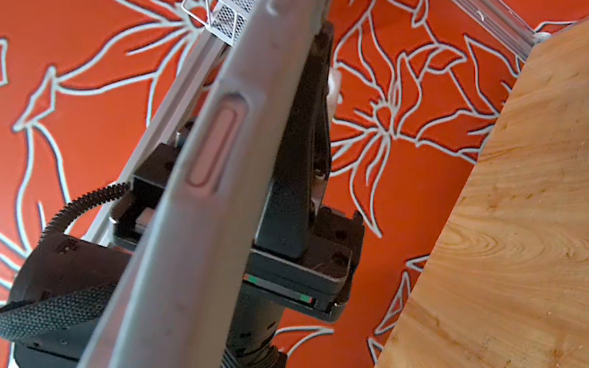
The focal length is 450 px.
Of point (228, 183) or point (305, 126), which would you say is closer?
point (228, 183)

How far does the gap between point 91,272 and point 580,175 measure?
1.471ft

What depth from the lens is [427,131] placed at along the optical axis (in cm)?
73.2

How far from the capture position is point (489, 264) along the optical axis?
19.92 inches

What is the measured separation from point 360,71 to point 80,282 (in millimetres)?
567

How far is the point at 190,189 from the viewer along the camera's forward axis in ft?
0.263

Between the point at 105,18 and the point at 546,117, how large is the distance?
60.3cm

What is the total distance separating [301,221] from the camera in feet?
0.572

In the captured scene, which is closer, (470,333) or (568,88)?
(470,333)

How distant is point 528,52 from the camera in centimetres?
73.1

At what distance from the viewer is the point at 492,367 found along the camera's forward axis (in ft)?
1.350

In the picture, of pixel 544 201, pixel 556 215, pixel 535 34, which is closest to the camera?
pixel 556 215

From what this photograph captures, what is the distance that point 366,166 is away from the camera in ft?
2.359

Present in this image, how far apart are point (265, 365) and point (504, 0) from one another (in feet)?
2.280

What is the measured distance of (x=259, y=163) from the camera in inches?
3.55

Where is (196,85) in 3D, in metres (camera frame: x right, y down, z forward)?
(-0.126, -0.125, 0.669)

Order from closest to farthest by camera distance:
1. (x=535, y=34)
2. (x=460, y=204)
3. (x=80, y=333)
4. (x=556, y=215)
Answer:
1. (x=80, y=333)
2. (x=556, y=215)
3. (x=460, y=204)
4. (x=535, y=34)

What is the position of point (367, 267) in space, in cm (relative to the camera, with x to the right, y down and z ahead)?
(12.3, 12.9, 71.5)

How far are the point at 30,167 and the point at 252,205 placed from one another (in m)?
0.658

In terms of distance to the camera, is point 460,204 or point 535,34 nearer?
point 460,204

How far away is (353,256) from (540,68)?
0.593 m

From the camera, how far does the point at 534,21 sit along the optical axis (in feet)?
2.303

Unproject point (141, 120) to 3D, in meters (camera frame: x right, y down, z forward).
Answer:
(-0.201, -0.078, 0.678)
